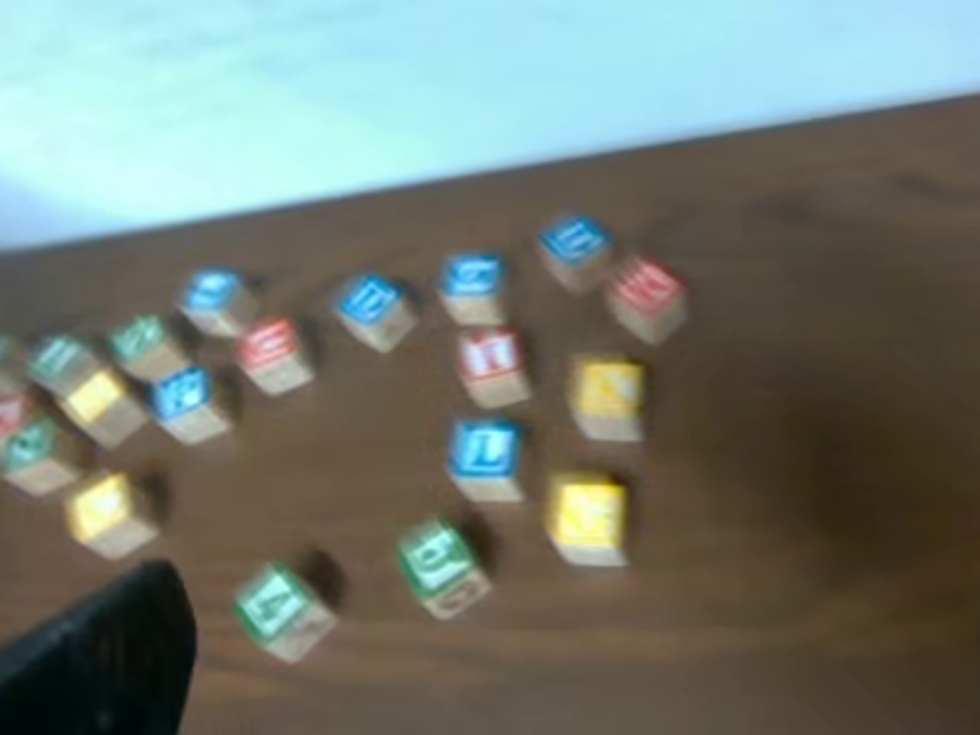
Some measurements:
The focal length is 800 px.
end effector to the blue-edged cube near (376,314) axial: 37.1 centimeters
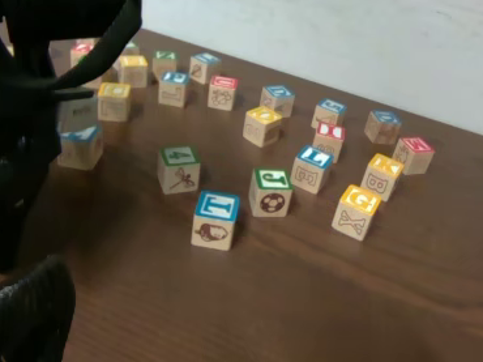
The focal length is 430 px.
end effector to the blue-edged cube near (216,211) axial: 19.1 centimeters
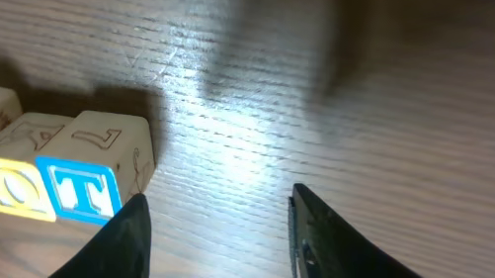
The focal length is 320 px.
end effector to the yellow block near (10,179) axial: 2.0 centimeters
